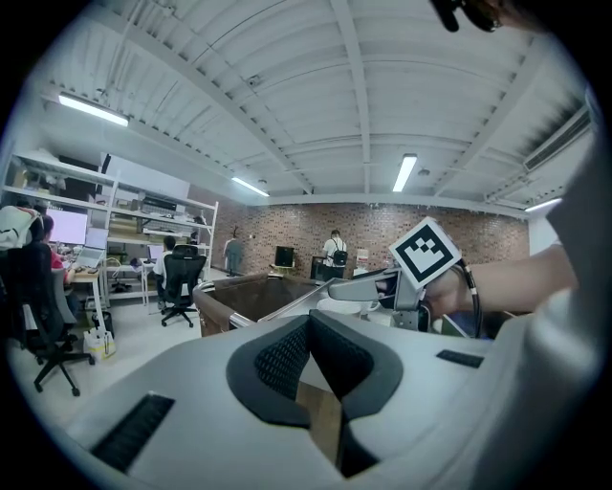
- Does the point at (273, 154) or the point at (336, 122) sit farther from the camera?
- The point at (273, 154).
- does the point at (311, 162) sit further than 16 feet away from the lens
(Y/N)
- N.
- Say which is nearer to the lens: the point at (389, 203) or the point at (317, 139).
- The point at (317, 139).
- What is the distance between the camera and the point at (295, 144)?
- Approximately 7.0 feet.
